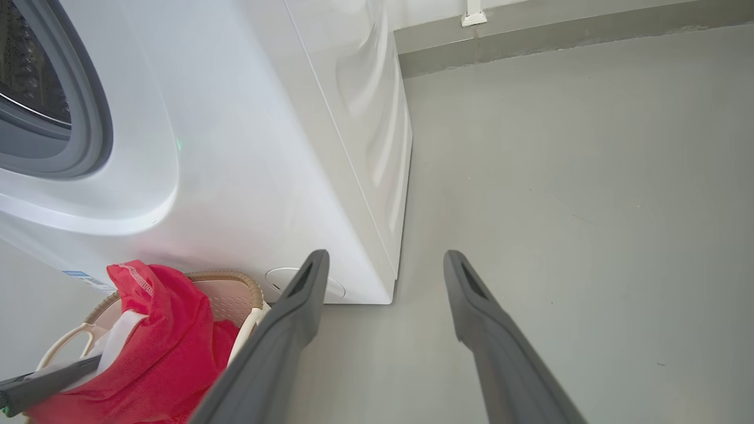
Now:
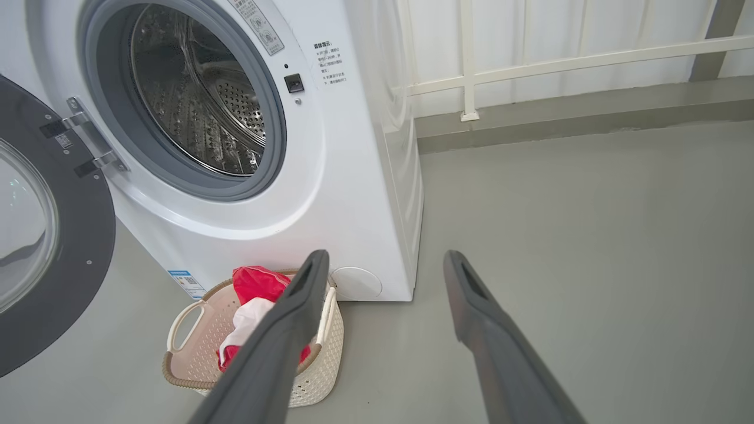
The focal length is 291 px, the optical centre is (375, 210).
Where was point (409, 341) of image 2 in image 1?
[389, 368]
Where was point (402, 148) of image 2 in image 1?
[360, 57]
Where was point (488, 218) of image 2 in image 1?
[501, 165]
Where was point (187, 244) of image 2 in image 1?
[54, 241]
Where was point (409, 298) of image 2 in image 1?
[387, 299]
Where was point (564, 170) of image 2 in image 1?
[608, 88]
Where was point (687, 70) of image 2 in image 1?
out of view
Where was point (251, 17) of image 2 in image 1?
out of view
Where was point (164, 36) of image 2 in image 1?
out of view
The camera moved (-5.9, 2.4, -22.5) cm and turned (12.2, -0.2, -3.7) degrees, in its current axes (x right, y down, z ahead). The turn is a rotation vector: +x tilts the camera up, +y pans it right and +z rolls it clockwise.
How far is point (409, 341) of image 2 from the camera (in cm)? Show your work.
In image 1: (389, 368)
Lens distortion: small
Without the rotation = (389, 368) rotated by (-12.2, 0.2, 3.7) degrees = (378, 461)
Shift in y = 461 - 341 = 120 px
Pixels from centre = 461 - 210 = 251 px
Depth = (focal length * move down - pixels from centre * move ahead) / shift = (291 * 2.4 - 251 * (-22.5)) / 120 = (698.4 - (-5647.5)) / 120 = 6345.9 / 120 = 52.9 cm
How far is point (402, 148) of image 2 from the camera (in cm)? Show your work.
In image 1: (360, 57)
Lens distortion: small
Without the rotation = (360, 57) rotated by (-12.2, 0.2, 3.7) degrees = (369, 129)
Shift in x = 369 - 402 = -33 px
Pixels from centre = 369 - 375 = -6 px
Depth = (focal length * move right - pixels from centre * move ahead) / shift = (291 * (-5.9) - (-6) * (-22.5)) / (-33) = (-1716.9 - 135) / (-33) = -1851.9 / (-33) = 56.1 cm
